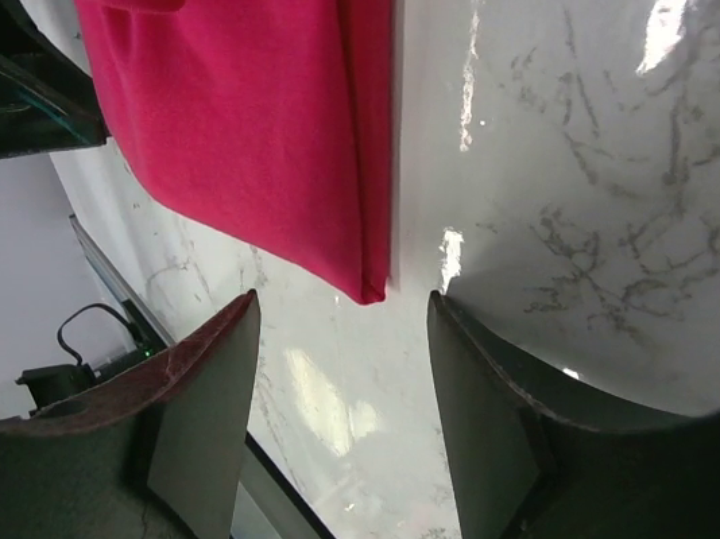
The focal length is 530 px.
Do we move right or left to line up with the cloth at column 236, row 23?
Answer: Left.
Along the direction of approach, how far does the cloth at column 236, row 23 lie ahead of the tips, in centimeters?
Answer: Approx. 4.4 cm.
